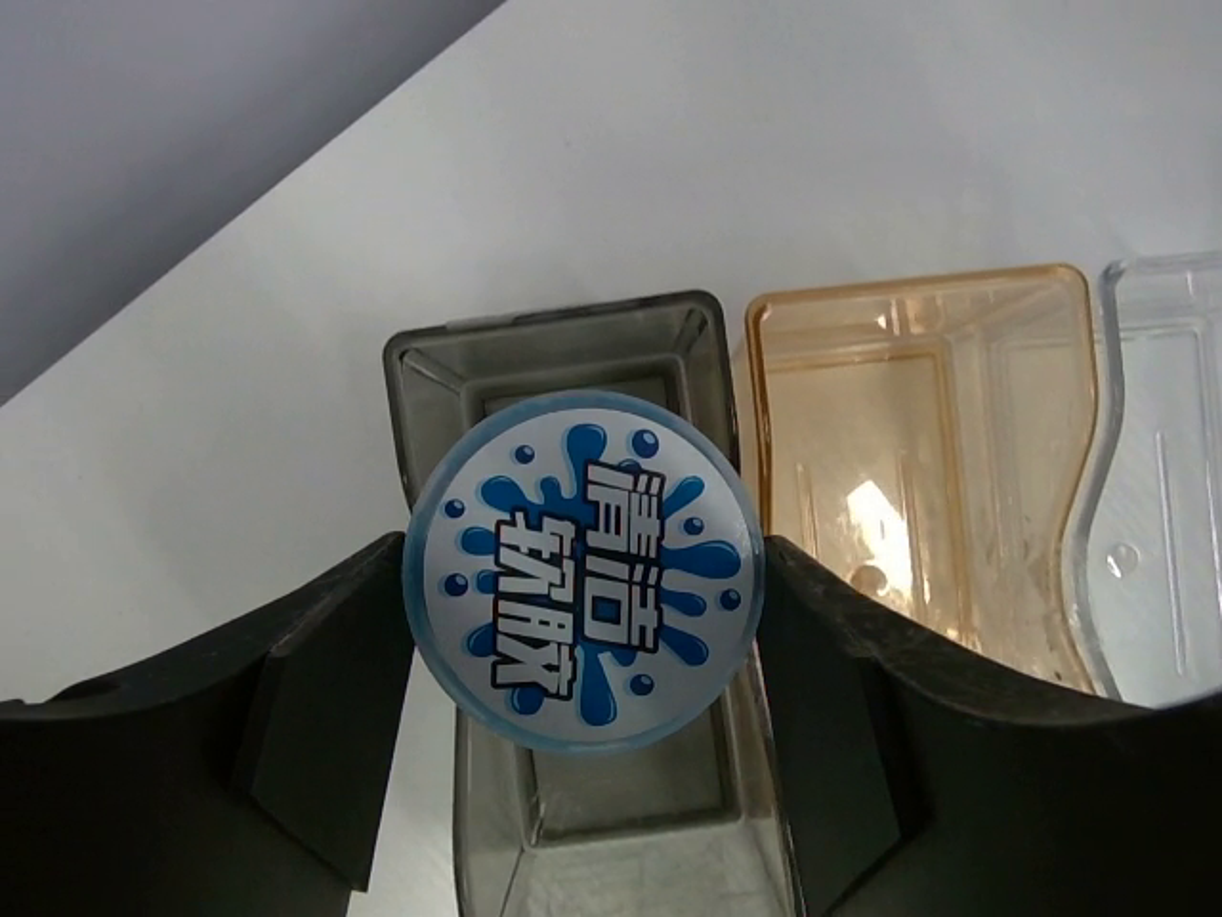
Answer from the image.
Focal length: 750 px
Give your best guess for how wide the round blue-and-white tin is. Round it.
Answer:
About 6 centimetres.
